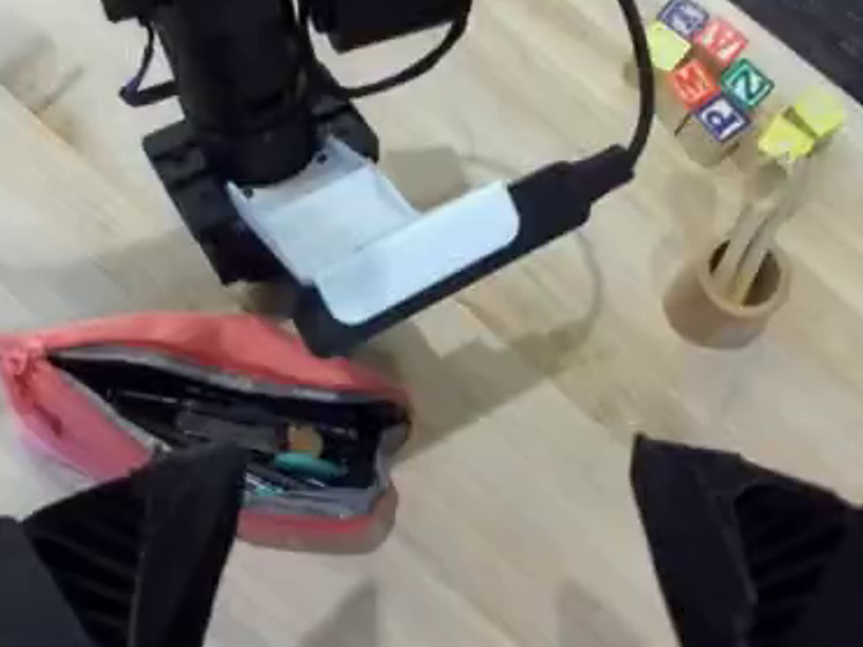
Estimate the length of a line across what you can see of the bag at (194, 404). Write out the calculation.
Real size ≈ 20.6 cm
Edges: (19, 333), (392, 485)
Size in pixels = sqrt((392 - 19)^2 + (485 - 333)^2) = 403 px
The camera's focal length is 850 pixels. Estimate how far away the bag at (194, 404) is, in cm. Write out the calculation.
Depth = focal length * real size / size in pixels = 850 * 20.6 / 403 = 43.4 cm
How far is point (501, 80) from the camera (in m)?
0.59
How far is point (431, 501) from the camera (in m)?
0.51
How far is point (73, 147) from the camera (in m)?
0.54
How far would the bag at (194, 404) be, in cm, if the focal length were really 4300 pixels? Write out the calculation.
Depth = focal length * real size / size in pixels = 4300 * 20.6 / 403 = 219.8 cm
